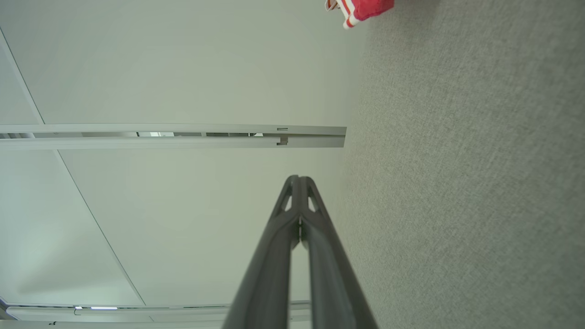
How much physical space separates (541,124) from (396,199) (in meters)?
0.14

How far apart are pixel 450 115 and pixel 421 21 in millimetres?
94

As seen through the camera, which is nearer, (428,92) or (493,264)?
(493,264)

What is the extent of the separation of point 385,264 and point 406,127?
0.496 ft

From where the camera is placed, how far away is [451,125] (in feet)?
0.52

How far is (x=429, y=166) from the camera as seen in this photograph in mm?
180

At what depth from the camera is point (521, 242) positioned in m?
0.11

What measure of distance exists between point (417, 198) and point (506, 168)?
7.9 centimetres

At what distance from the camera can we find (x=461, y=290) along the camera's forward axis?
0.15 m

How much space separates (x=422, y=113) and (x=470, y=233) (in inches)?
3.87

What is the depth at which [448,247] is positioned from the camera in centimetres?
16.2

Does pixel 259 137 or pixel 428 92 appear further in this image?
pixel 259 137

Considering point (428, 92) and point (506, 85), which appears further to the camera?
point (428, 92)

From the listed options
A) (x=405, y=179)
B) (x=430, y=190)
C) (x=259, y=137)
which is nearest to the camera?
(x=430, y=190)

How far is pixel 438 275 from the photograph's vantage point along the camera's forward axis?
17.1cm

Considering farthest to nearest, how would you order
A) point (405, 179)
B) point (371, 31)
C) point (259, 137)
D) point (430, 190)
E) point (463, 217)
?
point (259, 137), point (371, 31), point (405, 179), point (430, 190), point (463, 217)

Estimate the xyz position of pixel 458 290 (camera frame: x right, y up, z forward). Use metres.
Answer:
(0.117, -0.089, 0.154)

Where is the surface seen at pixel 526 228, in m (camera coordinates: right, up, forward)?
(0.122, -0.034, 0.112)

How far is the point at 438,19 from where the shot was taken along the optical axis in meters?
0.17

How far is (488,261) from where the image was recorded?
5.22 inches

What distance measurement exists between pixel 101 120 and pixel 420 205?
81.3 cm

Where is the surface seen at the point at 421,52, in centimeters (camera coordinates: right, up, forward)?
(11.0, 9.5, 18.8)

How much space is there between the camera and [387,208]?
0.801ft
